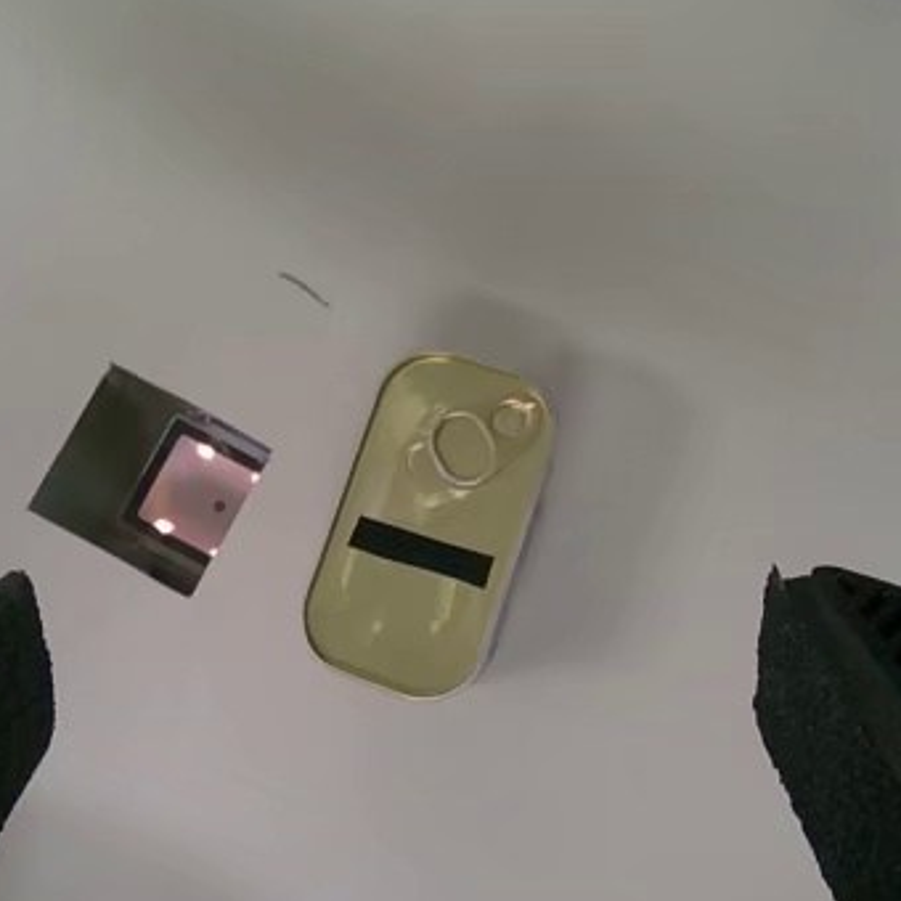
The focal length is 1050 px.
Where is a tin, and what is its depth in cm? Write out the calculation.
Position in the image: (430, 496)
Edges: (375, 685), (489, 365)
Apparent span = √((489 - 375)² + (685 - 365)²) = 340 px
True span ≈ 9.9 cm
Depth = focal length · true span / apparent span = 1050 · 9.9 / 340 = 30.6 cm
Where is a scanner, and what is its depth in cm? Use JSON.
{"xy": [162, 486], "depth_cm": 36.5}
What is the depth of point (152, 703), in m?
0.353
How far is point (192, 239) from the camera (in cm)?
37.7
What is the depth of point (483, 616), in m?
0.296
